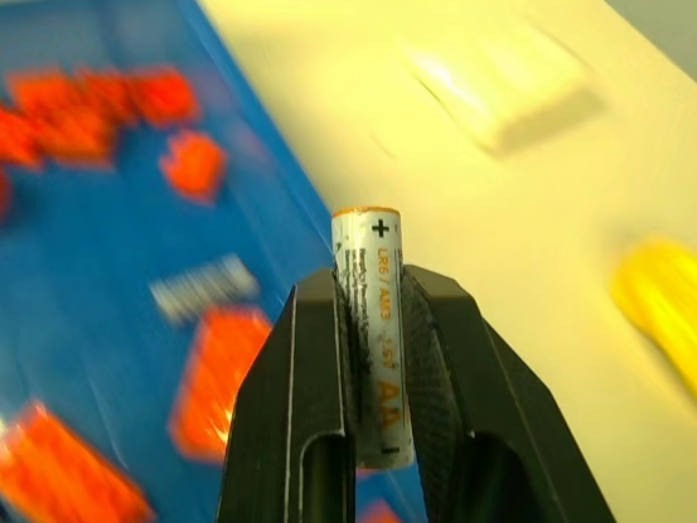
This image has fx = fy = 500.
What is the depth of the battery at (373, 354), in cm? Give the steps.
Physical size ≈ 4.6 cm
Endpoints: (365, 207), (380, 468)
Apparent size = sqrt((380 - 365)^2 + (468 - 207)^2) = 261 px
Distance = focal length * physical size / apparent size = 500 * 4.6 / 261 = 8.8 cm
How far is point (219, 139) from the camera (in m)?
0.30
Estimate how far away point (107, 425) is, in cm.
20.7
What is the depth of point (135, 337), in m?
0.23
